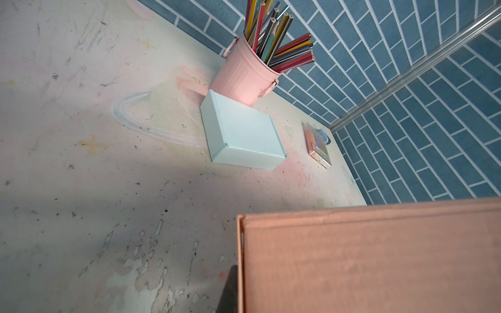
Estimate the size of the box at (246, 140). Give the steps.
Actual span ~ 16.7 cm
Endpoints: (203, 121), (285, 158)
Apparent span = sqrt((285 - 203)**2 + (158 - 121)**2) = 90 px
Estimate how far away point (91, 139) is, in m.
0.19
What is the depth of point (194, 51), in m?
0.40
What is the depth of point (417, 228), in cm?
7.3
